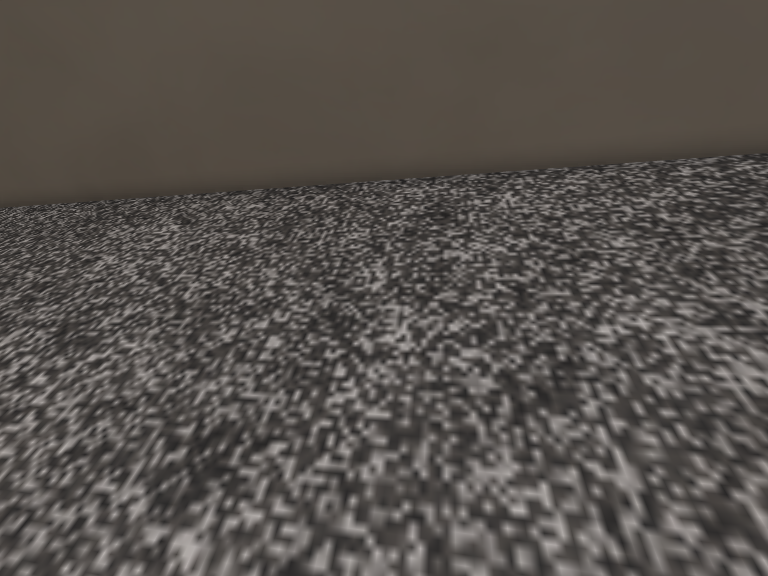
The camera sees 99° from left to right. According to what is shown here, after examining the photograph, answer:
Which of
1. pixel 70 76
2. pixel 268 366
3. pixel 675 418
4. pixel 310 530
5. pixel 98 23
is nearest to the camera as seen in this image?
pixel 310 530

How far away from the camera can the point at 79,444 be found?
0.264 m

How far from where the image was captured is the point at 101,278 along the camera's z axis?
1.497ft

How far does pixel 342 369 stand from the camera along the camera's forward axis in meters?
0.286

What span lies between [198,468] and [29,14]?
0.716m

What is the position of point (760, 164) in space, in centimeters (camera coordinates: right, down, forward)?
(52.2, -17.1, 45.6)

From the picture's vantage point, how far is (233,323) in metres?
0.350

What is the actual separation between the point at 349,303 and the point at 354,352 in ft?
0.220

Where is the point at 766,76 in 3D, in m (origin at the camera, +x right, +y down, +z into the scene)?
(0.493, -0.272, 0.424)

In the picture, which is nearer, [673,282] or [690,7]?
[673,282]

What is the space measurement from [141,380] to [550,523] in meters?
0.345

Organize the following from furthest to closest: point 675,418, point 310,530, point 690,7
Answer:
point 690,7, point 675,418, point 310,530

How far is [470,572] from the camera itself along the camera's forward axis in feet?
0.574

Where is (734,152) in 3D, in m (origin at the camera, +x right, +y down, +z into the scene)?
(0.516, -0.199, 0.484)

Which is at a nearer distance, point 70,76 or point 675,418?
point 675,418

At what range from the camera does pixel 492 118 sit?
49.8cm

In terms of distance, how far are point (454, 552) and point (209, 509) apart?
15.7cm

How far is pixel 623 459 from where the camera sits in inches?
8.10

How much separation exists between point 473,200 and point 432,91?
17.2 centimetres

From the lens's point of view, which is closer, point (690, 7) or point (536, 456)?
point (536, 456)

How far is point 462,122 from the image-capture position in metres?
0.507

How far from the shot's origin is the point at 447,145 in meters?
0.533

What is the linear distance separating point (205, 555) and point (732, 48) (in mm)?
741
